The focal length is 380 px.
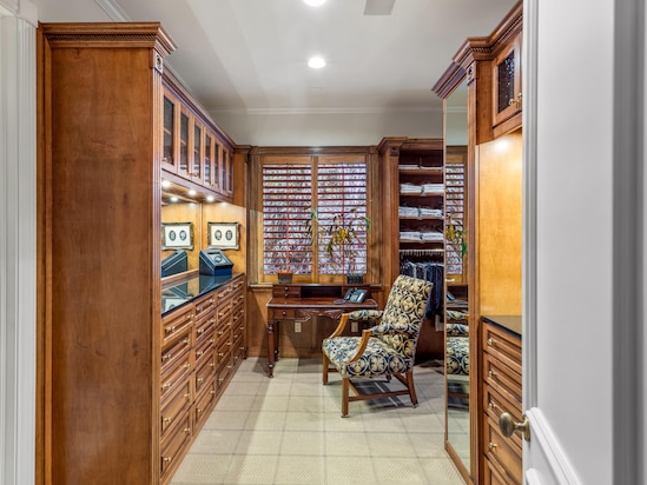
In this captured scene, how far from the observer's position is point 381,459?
7.99 feet

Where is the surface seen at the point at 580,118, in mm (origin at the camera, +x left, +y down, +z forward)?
(-423, -205, 643)

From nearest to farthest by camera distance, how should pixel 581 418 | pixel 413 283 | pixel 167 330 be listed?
1. pixel 581 418
2. pixel 167 330
3. pixel 413 283

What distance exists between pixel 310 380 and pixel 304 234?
1538 mm

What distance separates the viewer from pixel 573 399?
676 mm

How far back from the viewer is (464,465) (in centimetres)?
224

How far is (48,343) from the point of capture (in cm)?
183

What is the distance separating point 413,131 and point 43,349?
3953 millimetres

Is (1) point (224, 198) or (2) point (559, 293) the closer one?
(2) point (559, 293)

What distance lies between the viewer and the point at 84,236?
6.11 ft

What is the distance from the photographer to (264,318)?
4263mm

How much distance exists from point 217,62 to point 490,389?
123 inches

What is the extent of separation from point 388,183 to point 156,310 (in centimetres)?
284

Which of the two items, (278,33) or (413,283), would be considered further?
(413,283)

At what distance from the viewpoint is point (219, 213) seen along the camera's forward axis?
13.8ft

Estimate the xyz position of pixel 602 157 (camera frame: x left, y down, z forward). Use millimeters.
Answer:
(-403, -124, 565)

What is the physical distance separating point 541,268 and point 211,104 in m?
4.09

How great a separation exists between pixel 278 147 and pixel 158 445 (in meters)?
3.12

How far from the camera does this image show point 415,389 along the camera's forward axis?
3.50m

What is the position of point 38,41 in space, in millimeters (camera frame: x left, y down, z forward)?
(1330, -936, 1764)

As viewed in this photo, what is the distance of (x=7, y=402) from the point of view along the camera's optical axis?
1.66 meters

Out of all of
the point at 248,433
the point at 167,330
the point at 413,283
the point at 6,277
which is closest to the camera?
the point at 6,277
